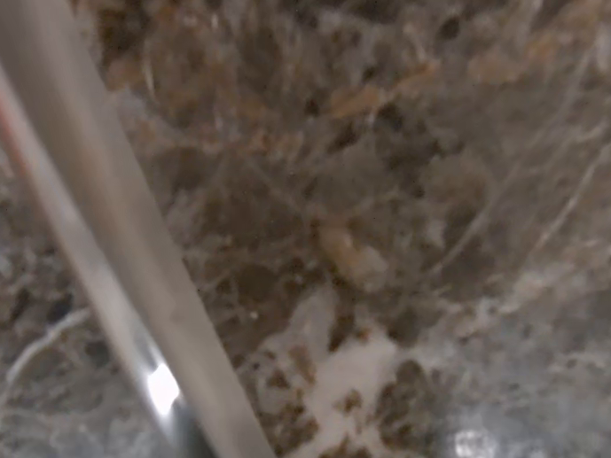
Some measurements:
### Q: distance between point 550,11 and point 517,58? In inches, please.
About 0.3 inches.

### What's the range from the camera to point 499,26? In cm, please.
About 8.7 centimetres.

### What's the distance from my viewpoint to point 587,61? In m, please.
About 0.088 metres.

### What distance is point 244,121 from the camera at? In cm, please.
About 8.9 centimetres.

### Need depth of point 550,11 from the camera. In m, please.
About 0.087 metres.

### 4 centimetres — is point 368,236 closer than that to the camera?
No.

